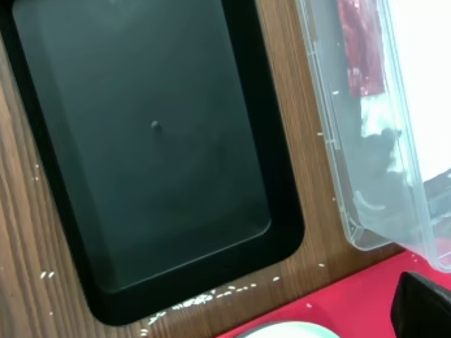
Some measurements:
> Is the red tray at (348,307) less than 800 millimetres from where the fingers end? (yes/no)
yes
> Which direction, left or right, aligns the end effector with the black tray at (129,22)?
left
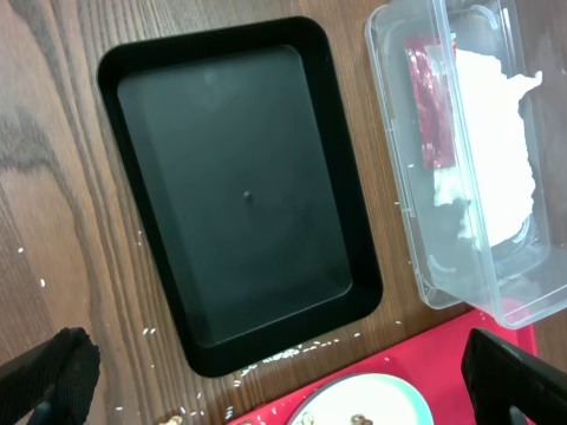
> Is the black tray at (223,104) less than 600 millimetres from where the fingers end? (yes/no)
yes
